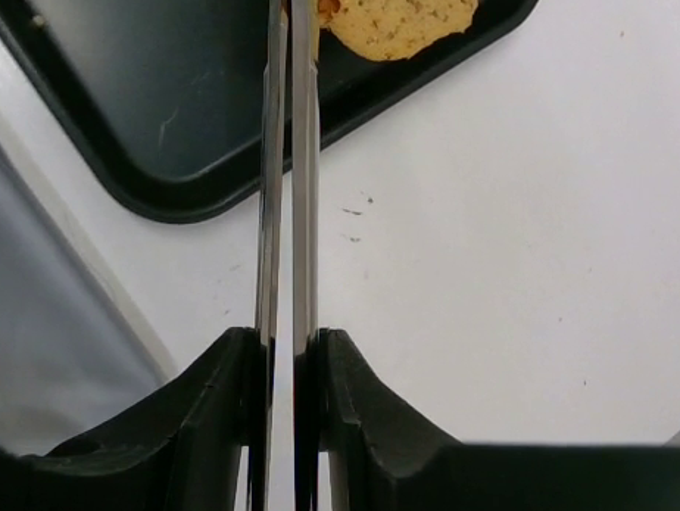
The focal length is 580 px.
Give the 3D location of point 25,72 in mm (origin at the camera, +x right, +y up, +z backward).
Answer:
(-117, 68, -209)

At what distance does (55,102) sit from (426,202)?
186 millimetres

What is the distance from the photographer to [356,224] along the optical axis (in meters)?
0.301

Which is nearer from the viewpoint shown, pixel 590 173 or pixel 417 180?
pixel 417 180

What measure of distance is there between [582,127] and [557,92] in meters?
0.029

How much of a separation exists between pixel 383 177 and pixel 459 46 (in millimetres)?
72

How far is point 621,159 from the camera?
36.1 centimetres

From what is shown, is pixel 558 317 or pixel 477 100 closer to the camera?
pixel 477 100

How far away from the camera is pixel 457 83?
12.04 inches

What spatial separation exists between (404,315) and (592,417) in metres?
0.176

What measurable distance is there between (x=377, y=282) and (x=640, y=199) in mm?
188

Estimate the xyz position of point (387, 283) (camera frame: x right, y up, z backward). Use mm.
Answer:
(26, -15, -316)

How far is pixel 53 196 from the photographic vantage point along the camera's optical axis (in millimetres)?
242

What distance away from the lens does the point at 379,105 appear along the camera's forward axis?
26.7cm

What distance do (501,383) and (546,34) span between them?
20.5 centimetres

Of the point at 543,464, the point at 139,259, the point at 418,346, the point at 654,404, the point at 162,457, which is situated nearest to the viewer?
the point at 543,464

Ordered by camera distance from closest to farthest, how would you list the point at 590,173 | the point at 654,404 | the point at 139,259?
the point at 139,259 < the point at 590,173 < the point at 654,404

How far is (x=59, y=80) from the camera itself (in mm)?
226

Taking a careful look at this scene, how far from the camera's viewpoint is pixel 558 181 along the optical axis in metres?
0.346

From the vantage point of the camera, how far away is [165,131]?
25.4 centimetres

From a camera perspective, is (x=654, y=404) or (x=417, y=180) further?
(x=654, y=404)

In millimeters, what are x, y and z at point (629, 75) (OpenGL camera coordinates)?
(170, 106, -349)

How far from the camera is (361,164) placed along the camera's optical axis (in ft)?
0.967
